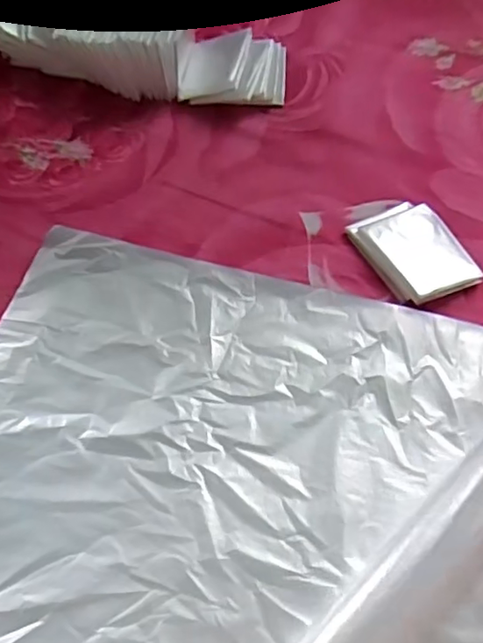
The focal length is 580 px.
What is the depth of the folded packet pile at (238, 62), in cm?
57.5
